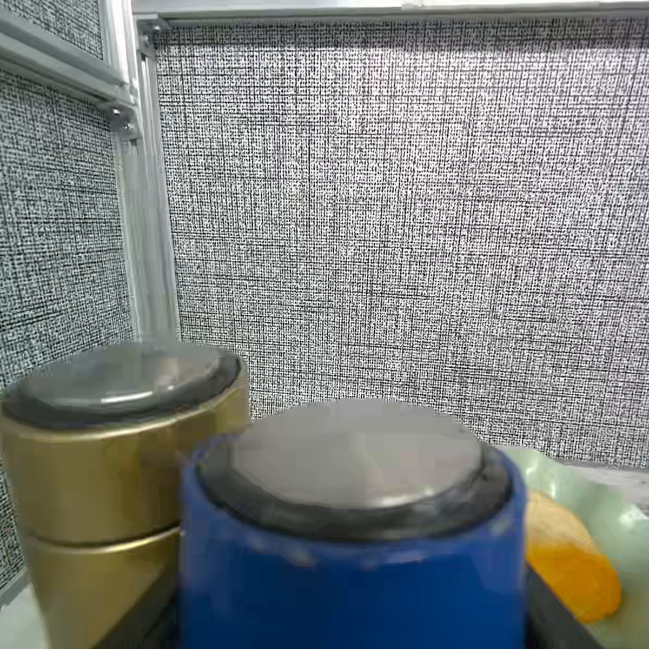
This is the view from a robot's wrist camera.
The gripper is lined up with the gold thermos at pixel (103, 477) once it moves 54 millimetres to the left and 23 millimetres up.
